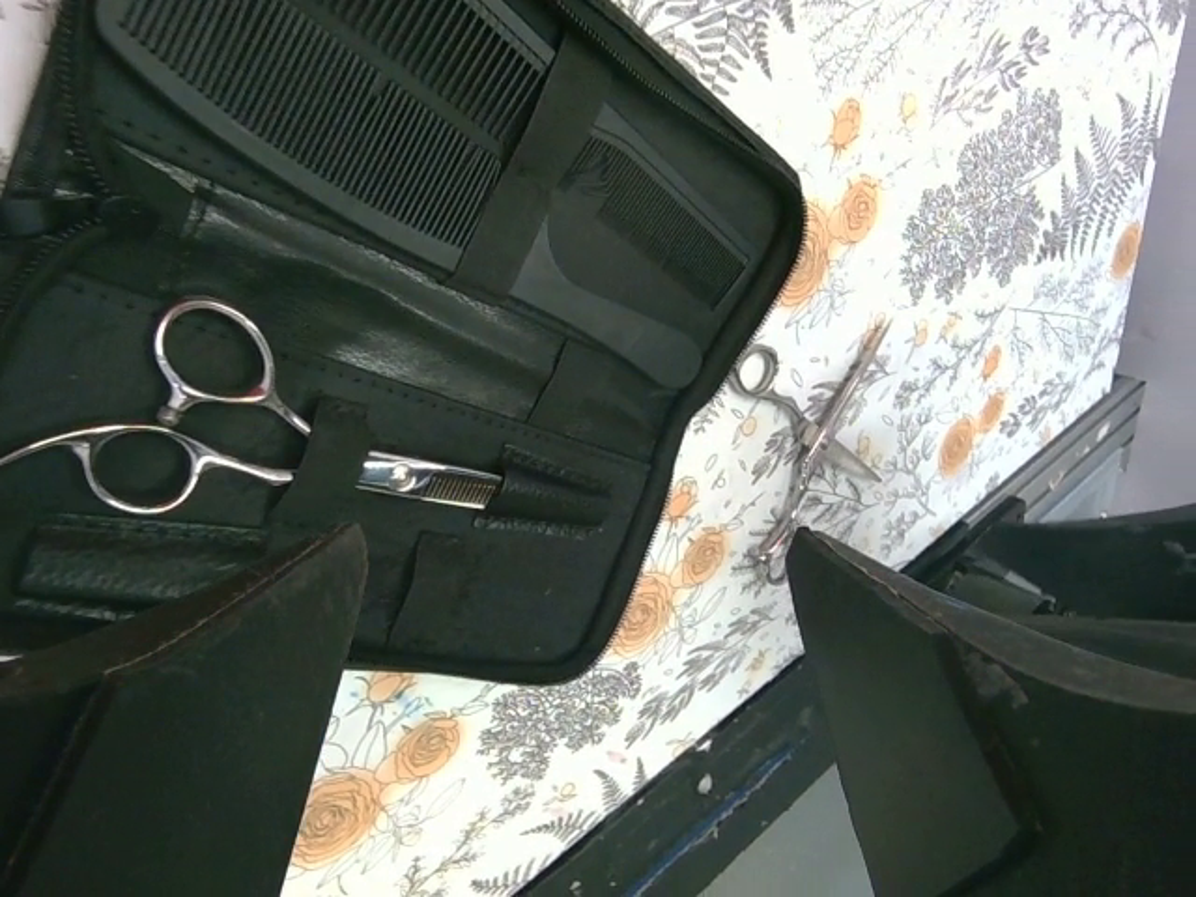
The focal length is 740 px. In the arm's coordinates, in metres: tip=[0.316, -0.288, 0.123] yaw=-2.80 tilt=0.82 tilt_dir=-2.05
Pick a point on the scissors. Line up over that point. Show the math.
Scissors: at (393, 475)
Where the gripper would land: (385, 429)
Error right in the picture ≈ -0.001 m
Error up in the picture ≈ -0.012 m
Picture right, in the arm's axes = (cos(yaw), sin(yaw)) = (cos(-2.80), sin(-2.80)) = (-0.942, -0.335)
Picture up, in the arm's axes = (-sin(yaw), cos(yaw)) = (0.335, -0.942)
Move = error right × picture right + error up × picture up = -0.001 × (-0.942, -0.335) + (-0.012) × (0.335, -0.942) = (-0.003, 0.012) m
Target = tip + move = (0.316, -0.288) + (-0.003, 0.012) = (0.313, -0.276) m
Distance to move = √((-0.003)² + 0.012²) = 0.012 m
Lined up already (within 0.02 m)? 0.012 < 0.02, so yes
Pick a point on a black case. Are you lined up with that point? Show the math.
Black case: at (505, 243)
Where the gripper would land: (385, 429)
Error right in the picture ≈ 0.038 m
Error up in the picture ≈ 0.052 m
Picture right, in the arm's axes = (cos(yaw), sin(yaw)) = (cos(-2.80), sin(-2.80)) = (-0.942, -0.335)
Picture up, in the arm's axes = (-sin(yaw), cos(yaw)) = (0.335, -0.942)
Move = error right × picture right + error up × picture up = 0.038 × (-0.942, -0.335) + 0.052 × (0.335, -0.942) = (-0.018, -0.062) m
Target = tip + move = (0.316, -0.288) + (-0.018, -0.062) = (0.298, -0.350) m
Distance to move = √((-0.018)² + (-0.062)²) = 0.065 m
Lined up (within 0.02 m)? 0.065 ≥ 0.02, so no
